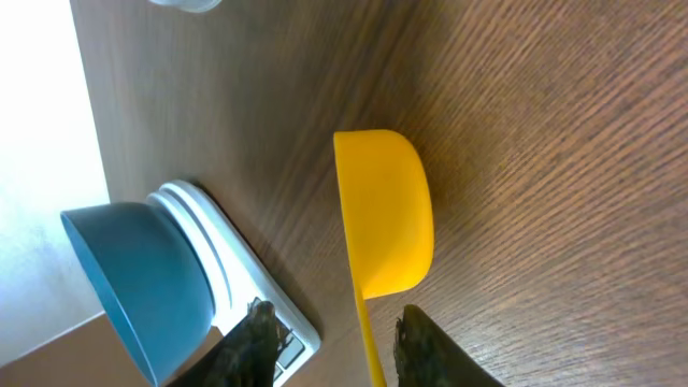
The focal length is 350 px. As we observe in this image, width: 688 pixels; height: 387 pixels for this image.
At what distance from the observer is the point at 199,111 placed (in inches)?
10.92

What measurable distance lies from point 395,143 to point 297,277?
16.3 centimetres

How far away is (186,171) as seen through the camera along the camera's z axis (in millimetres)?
344

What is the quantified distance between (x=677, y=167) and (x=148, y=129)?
415mm

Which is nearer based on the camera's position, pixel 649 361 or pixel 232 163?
pixel 649 361

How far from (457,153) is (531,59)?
0.135 ft

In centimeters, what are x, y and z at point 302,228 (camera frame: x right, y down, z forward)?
(-2.6, 2.4, 23.4)

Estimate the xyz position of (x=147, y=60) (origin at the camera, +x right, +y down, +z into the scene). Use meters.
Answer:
(-0.176, -0.120, 0.315)

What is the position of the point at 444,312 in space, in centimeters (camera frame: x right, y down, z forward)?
(5.1, 5.9, 17.2)

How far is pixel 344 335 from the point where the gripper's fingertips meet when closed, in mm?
166

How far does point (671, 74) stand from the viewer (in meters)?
0.09

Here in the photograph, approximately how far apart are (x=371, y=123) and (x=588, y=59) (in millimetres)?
85

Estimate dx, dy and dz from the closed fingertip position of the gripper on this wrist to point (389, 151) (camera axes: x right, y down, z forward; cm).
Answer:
(1.8, -5.0, 3.6)

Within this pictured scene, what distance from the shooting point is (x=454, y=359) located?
6.3 centimetres

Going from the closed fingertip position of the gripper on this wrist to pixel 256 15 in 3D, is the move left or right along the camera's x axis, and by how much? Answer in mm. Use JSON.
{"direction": "left", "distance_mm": 46}

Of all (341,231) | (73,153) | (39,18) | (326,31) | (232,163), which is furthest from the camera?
(73,153)

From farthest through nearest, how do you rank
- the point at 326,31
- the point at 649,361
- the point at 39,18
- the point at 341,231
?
the point at 39,18, the point at 341,231, the point at 326,31, the point at 649,361

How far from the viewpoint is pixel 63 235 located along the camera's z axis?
676 mm

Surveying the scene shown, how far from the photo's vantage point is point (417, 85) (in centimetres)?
13.8

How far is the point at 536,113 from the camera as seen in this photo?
0.11m

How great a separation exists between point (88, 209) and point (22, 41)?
0.29 meters

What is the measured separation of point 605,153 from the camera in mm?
104

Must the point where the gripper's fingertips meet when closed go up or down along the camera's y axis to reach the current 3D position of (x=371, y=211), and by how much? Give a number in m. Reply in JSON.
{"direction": "up", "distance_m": 0.029}

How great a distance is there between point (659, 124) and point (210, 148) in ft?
0.90

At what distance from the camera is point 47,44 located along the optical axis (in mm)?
427

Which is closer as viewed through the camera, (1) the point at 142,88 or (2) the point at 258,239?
(2) the point at 258,239

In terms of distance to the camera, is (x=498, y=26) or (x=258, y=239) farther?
(x=258, y=239)
